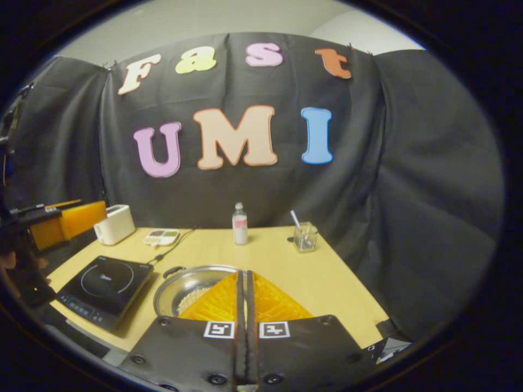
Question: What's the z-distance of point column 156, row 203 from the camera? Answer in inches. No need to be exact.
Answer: 31 in

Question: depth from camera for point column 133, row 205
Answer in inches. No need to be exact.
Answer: 31 in

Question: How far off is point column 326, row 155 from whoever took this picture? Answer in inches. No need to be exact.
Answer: 32 in

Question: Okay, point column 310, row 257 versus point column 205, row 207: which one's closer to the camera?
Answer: point column 310, row 257

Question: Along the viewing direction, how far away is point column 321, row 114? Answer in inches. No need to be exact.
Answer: 30 in

